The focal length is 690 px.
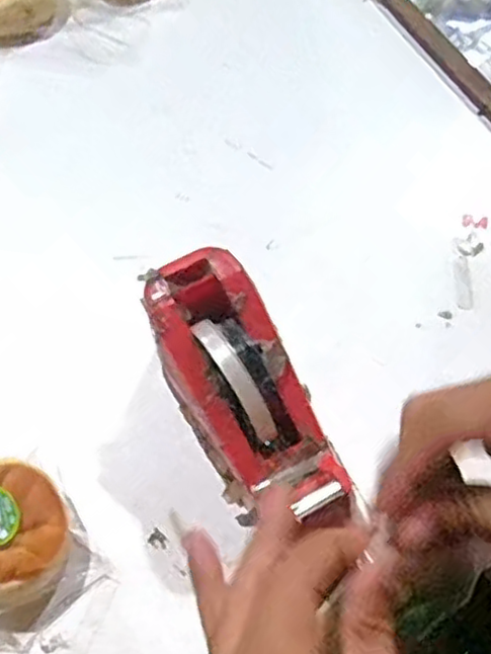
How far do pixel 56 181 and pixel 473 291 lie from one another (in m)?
0.37

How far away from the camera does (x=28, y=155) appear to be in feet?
2.05

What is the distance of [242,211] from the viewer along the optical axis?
0.59 meters

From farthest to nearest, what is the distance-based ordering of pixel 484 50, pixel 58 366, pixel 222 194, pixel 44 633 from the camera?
pixel 484 50 → pixel 222 194 → pixel 58 366 → pixel 44 633

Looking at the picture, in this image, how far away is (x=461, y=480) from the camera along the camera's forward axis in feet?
0.81

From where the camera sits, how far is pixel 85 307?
57.0cm

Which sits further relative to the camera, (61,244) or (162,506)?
(61,244)

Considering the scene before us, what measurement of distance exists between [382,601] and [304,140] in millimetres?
473

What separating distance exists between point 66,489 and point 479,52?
77.9 centimetres

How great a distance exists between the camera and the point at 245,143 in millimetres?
625

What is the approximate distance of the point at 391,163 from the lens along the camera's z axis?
61.2 cm

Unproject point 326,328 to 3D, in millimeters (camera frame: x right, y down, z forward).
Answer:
(65, 2, 556)

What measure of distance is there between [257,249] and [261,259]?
1.0 centimetres

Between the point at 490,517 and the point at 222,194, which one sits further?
the point at 222,194

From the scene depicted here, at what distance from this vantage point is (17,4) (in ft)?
2.21

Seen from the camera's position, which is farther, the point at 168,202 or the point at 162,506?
the point at 168,202

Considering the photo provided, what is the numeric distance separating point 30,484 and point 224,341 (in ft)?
0.54

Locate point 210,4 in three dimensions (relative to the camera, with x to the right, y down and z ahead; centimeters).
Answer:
(-3.6, -32.4, 71.0)

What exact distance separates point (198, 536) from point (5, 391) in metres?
0.31

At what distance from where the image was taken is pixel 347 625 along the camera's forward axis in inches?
8.81

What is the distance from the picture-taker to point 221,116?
0.64 m

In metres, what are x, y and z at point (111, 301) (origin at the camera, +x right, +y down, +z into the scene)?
(-0.110, -0.021, 0.569)

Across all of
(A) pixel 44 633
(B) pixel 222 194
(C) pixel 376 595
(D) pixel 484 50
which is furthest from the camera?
(D) pixel 484 50
